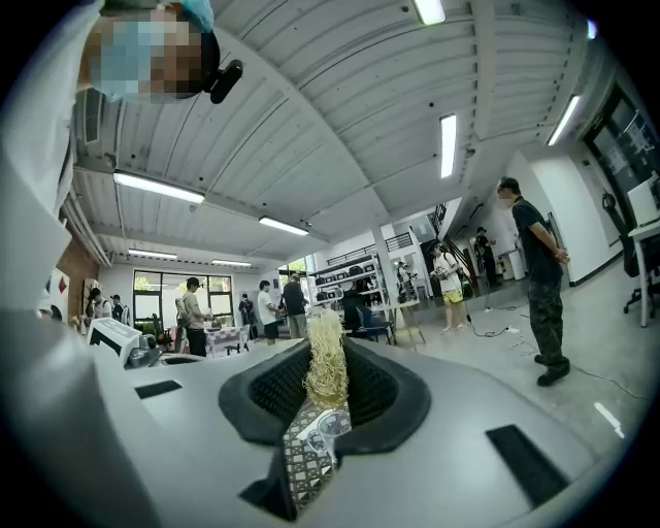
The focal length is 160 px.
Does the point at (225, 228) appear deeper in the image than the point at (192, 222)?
Yes
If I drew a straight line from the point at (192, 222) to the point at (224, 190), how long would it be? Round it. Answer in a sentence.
The distance is about 114 cm.
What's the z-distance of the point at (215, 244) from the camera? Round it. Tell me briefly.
Around 341 cm.
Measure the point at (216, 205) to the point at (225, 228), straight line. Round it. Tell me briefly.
Approximately 99 cm.
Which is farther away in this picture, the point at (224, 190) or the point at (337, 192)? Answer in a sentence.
The point at (337, 192) lies farther out.
